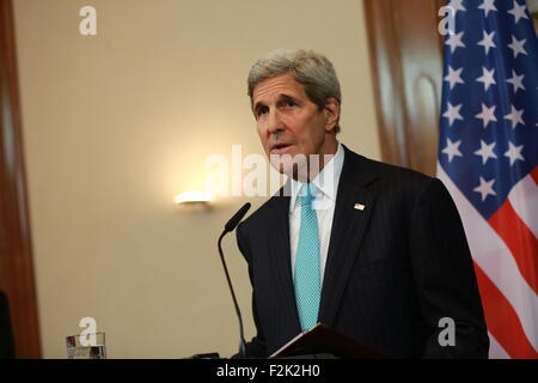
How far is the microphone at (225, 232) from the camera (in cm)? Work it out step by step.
Opposite edges: (247, 202), (241, 353)
Physical size across the line of sight ~ 38.7 cm
Size in pixels = sqrt((247 - 241)**2 + (353 - 202)**2) = 151 px
Focal length ~ 730 px
Depth = focal length * physical size / size in pixels = 730 * 38.7 / 151 = 187.1 cm
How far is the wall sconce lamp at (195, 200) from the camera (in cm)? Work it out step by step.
Opposite edges: (174, 198), (212, 201)
Physical size across the line of sight ~ 23.7 cm
Size in pixels = sqrt((212 - 174)**2 + (201 - 198)**2) = 38 px
Depth = focal length * physical size / size in pixels = 730 * 23.7 / 38 = 455.3 cm
